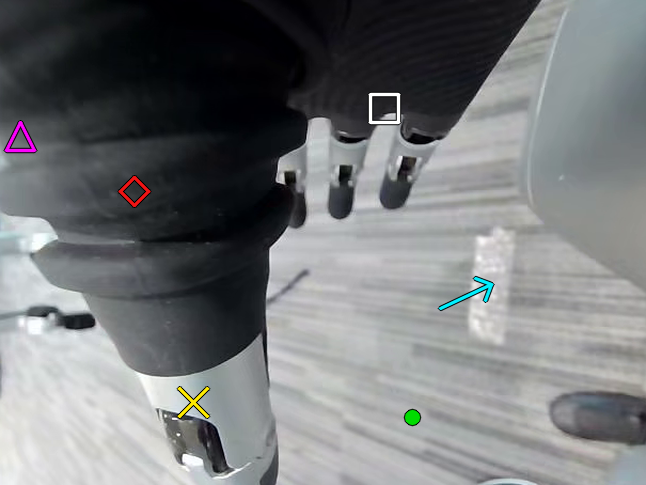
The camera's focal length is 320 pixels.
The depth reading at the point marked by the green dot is 25.6 inches.
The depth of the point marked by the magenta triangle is 1.8 inches.
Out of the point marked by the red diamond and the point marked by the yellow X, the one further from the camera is the point marked by the yellow X.
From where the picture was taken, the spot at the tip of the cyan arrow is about 23.0 inches away.
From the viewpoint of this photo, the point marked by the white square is 4.2 inches away.
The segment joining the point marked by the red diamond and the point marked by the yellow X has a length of 2.0 inches.
